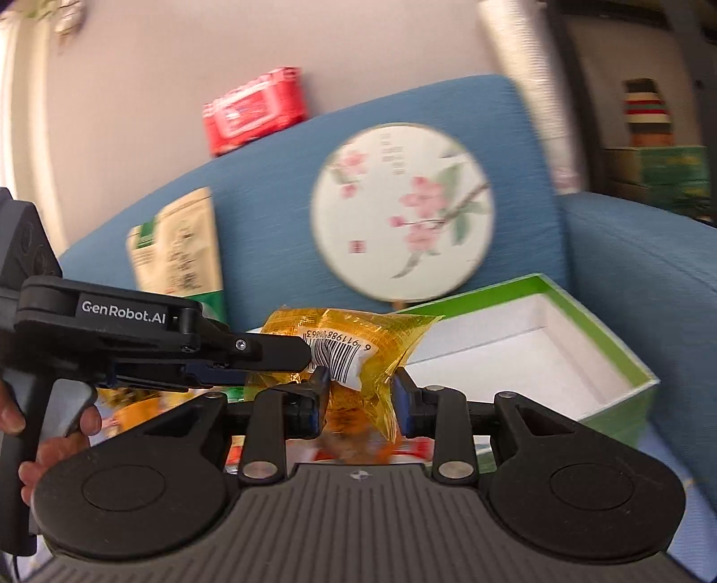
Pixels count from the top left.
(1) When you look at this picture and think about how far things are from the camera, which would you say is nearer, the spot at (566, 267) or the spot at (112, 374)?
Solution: spot at (112, 374)
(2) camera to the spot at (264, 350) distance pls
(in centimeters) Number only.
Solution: 14.2
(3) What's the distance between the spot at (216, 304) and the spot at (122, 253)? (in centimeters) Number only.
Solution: 29.1
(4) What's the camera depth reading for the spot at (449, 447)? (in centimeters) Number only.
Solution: 6.5
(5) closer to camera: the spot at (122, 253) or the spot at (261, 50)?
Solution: spot at (261, 50)
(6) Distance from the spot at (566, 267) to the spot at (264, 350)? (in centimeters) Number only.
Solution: 34.7
